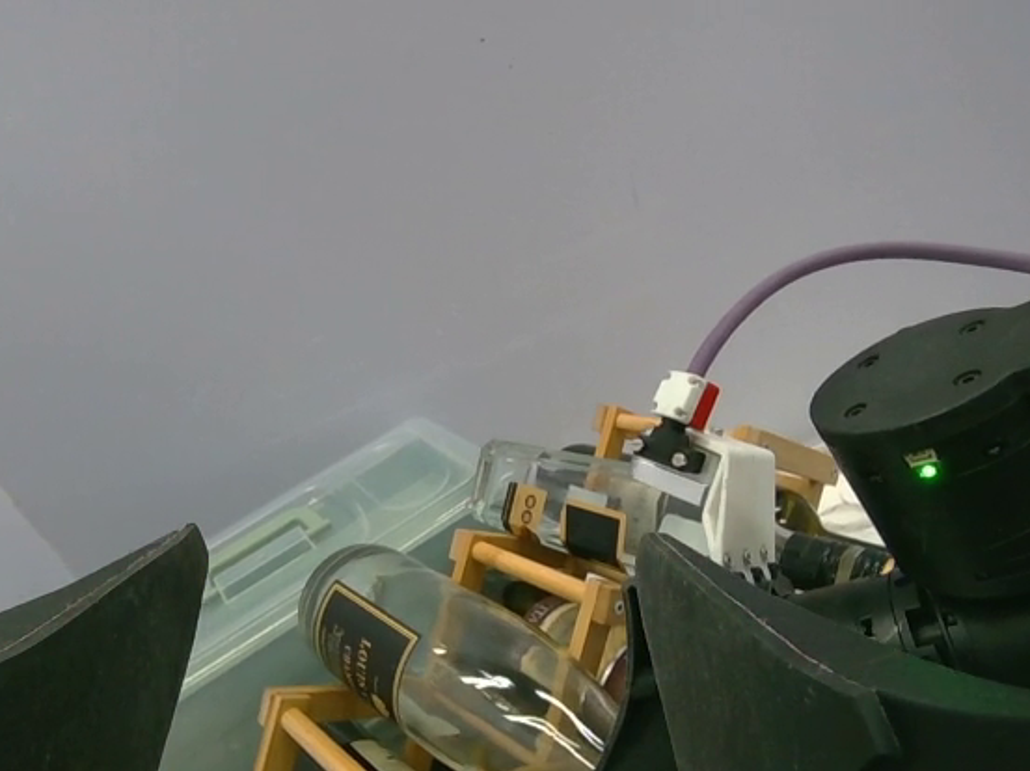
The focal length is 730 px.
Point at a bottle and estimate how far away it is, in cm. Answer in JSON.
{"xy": [429, 650], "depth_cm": 36.0}
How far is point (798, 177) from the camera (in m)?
0.675
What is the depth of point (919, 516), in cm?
19.5
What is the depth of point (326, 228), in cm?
64.1
